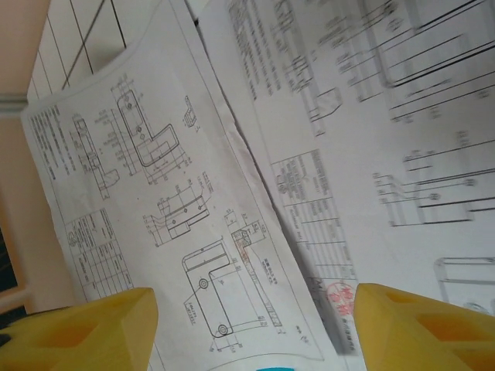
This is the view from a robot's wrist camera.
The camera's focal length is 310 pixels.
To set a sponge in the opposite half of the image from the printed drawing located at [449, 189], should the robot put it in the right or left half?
left
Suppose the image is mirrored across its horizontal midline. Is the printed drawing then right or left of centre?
right
